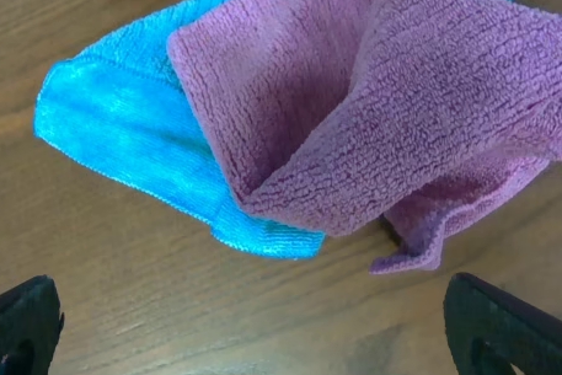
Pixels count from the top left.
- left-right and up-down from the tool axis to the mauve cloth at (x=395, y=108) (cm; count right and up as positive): (5.4, 2.8)
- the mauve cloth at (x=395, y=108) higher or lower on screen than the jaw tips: higher
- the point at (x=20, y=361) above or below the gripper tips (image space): below
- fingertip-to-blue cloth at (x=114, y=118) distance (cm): 17.8
